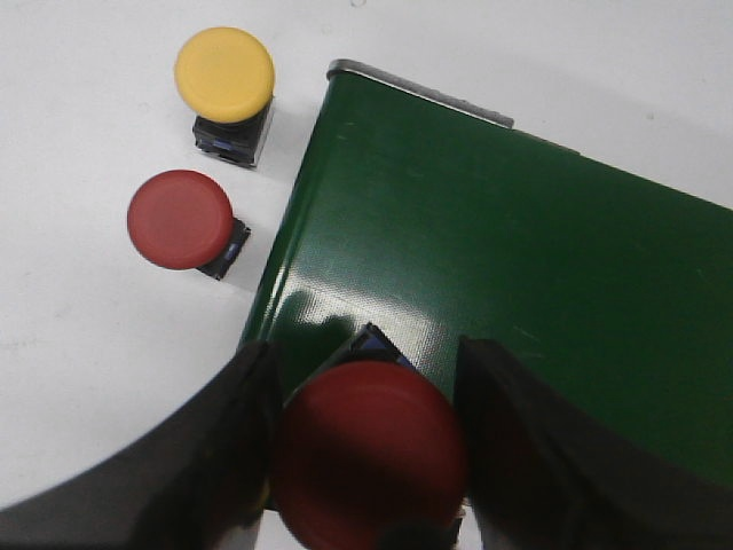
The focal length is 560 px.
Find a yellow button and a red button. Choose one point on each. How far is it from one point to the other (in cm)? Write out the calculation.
Yellow button: at (225, 71), depth ≈ 22.0 cm
Red button: at (179, 214), depth ≈ 21.1 cm
Difference in the image plane ≈ 5.8 cm
Depth difference = 22.0 − 21.1 = 0.9 cm
Straight-line distance = √(difference in the image plane² + depth difference²) = √(5.8² + 0.9²) = 5.9 cm
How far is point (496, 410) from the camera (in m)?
0.099
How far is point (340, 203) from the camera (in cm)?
22.6
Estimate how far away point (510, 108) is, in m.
0.316
